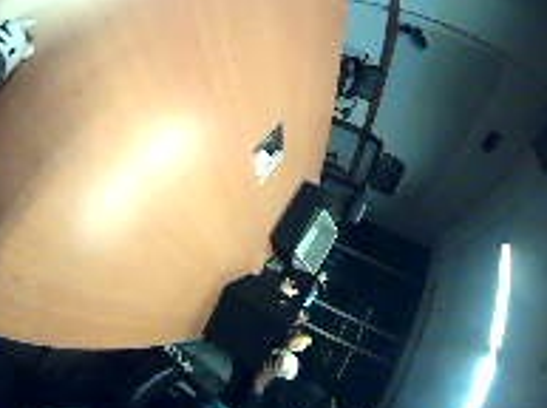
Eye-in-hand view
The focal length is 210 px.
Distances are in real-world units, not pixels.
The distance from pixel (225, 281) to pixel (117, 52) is 30.6 inches.
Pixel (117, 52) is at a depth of 6.6 inches.
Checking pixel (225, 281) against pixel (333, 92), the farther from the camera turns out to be pixel (333, 92).
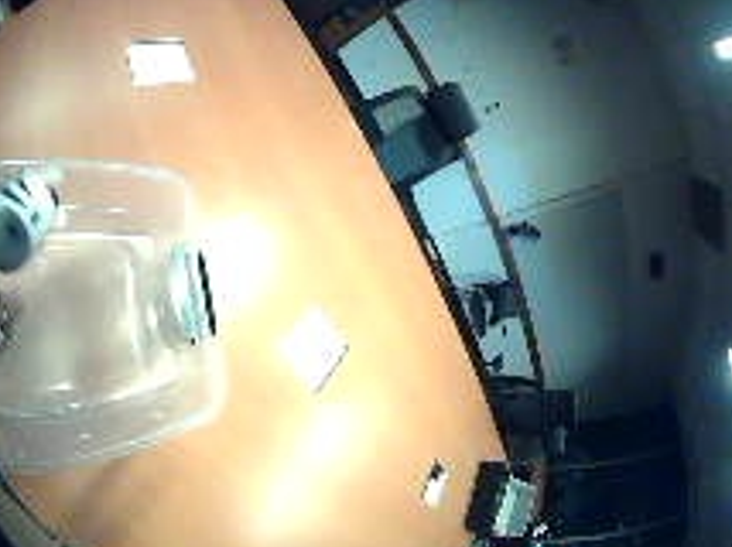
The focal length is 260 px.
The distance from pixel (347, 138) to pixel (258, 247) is 25.5 inches.
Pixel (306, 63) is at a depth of 32.9 inches.
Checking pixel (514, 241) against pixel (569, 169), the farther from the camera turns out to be pixel (514, 241).
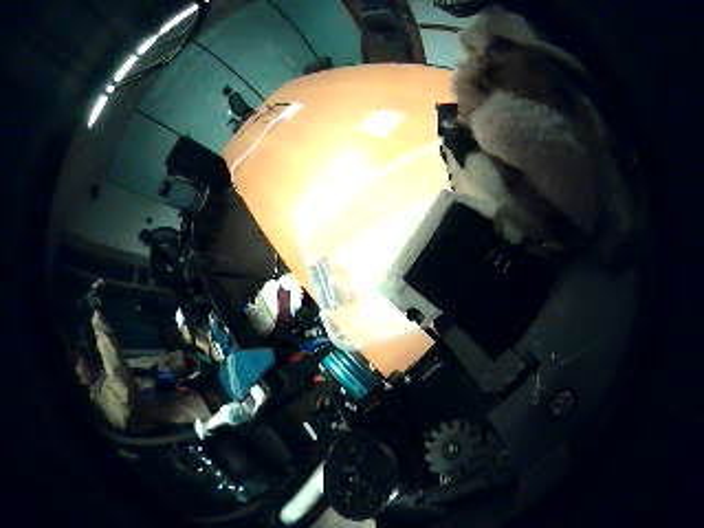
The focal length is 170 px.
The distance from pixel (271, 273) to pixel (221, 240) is 60.6 inches.
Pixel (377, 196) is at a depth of 14.7 inches.
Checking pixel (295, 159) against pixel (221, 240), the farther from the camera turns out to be pixel (221, 240).
